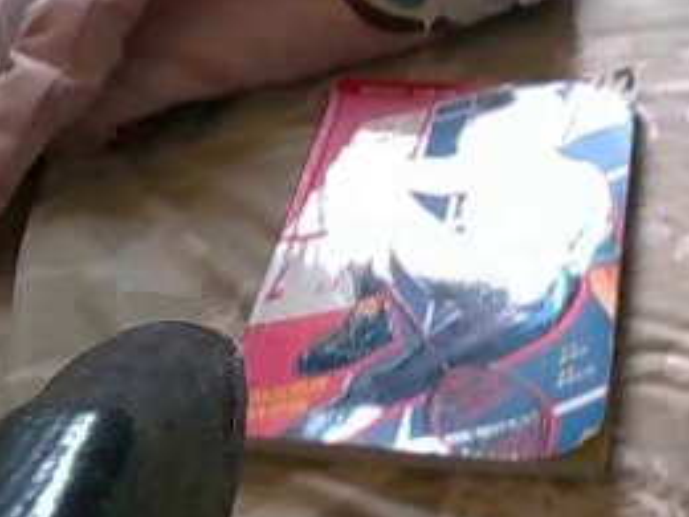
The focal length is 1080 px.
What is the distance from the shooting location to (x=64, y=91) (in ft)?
1.646

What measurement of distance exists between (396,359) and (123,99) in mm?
198

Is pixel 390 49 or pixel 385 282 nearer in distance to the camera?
pixel 385 282

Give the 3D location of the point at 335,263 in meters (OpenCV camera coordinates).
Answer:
(-0.003, 0.003, 0.458)

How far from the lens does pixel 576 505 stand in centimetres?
37.2

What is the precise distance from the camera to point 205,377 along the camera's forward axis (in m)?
0.094

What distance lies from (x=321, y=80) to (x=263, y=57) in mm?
31

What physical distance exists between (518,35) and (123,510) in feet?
1.649

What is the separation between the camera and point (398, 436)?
39.2cm

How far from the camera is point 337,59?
54.2cm

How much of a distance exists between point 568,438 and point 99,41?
279 millimetres

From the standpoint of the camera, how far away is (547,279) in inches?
16.72

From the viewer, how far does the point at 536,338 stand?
0.406 m

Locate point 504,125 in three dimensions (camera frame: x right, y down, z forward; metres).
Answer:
(0.075, -0.061, 0.495)

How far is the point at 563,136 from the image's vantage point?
1.581 ft

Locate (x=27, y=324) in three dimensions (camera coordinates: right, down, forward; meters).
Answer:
(-0.127, 0.028, 0.467)

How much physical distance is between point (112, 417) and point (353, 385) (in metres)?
0.338

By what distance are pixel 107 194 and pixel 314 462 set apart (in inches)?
7.15

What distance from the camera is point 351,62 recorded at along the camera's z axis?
21.41 inches
